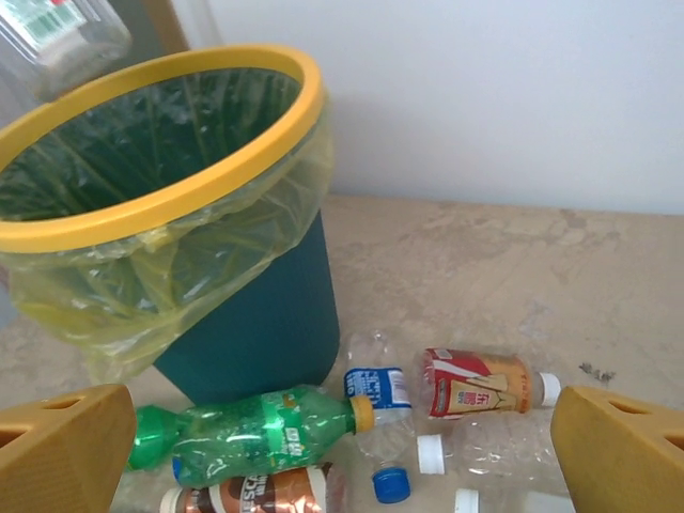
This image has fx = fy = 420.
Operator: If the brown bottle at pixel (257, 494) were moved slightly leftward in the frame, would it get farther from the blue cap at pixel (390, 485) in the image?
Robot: yes
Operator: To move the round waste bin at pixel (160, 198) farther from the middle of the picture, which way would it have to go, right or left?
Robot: left
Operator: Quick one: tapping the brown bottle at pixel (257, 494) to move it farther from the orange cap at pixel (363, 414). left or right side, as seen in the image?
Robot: right
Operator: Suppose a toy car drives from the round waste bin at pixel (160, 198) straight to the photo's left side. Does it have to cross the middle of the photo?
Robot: no
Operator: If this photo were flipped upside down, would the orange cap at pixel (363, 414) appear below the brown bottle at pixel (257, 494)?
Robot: yes
